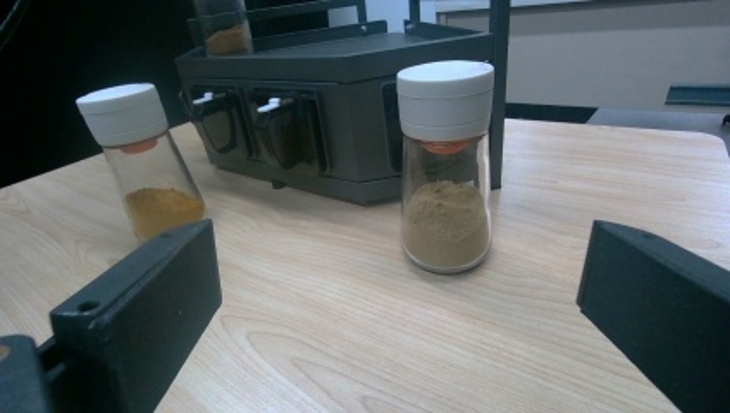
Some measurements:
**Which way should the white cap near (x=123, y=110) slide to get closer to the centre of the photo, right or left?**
right

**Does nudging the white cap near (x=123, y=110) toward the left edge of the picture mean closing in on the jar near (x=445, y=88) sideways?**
no

